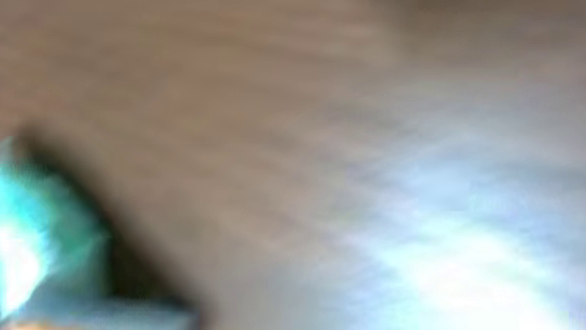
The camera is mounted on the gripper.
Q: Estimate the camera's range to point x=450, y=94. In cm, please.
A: Looks like 13.6 centimetres.
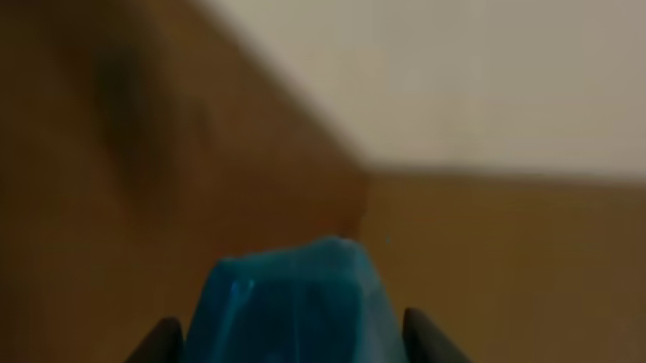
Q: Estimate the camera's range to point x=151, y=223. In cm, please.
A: Looks like 30.1 centimetres.
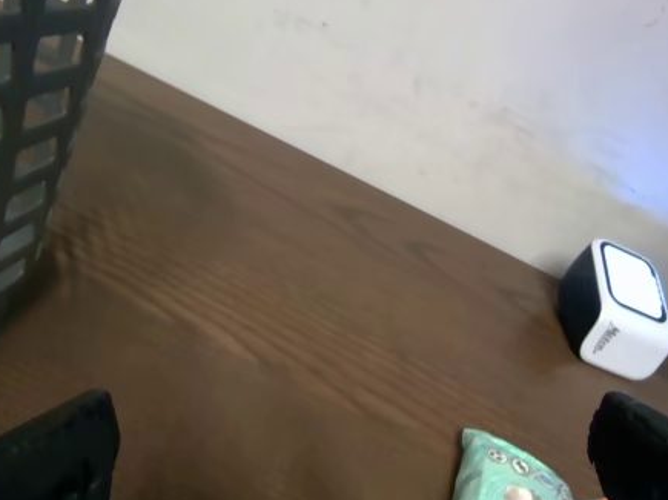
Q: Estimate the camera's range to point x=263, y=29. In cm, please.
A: Looks like 54.9 centimetres.
